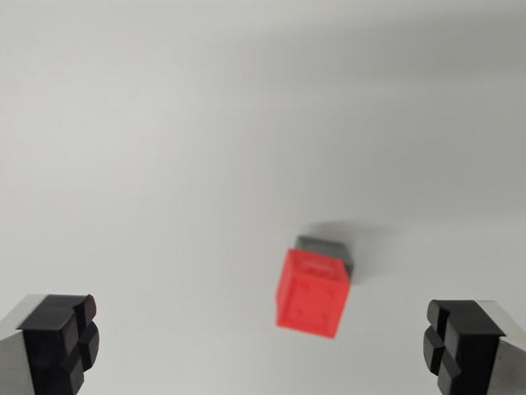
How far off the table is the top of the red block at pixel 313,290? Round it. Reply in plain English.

The top of the red block at pixel 313,290 is 11 centimeters above the table.

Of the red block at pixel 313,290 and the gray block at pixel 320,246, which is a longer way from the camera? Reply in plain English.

Checking the red block at pixel 313,290 against the gray block at pixel 320,246, the farther from the camera turns out to be the gray block.

